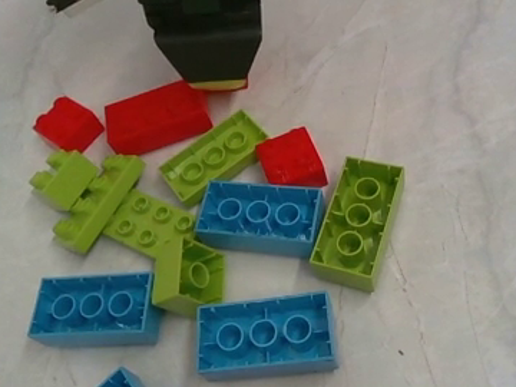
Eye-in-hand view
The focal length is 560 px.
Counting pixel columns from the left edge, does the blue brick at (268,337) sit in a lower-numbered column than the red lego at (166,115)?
no
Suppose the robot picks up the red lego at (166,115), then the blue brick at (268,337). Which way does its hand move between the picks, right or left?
right
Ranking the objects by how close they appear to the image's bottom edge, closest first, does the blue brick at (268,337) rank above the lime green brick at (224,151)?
yes
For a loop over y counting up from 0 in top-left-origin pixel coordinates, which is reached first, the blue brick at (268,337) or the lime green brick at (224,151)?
the lime green brick
